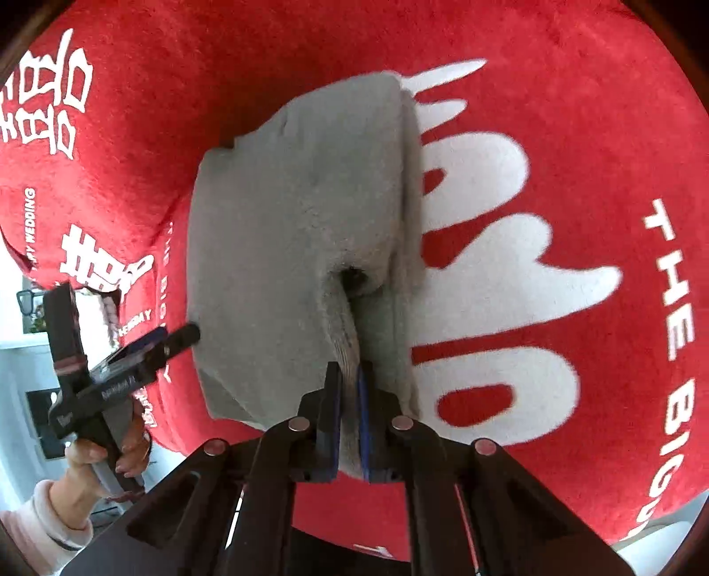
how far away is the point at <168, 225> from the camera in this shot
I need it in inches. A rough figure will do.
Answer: 15
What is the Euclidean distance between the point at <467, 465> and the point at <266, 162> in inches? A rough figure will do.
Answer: 8
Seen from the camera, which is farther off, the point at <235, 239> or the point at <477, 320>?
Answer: point at <235, 239>
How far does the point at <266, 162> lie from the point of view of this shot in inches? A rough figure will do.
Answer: 7
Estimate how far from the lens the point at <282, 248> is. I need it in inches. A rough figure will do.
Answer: 6
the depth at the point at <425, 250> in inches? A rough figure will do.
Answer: 6
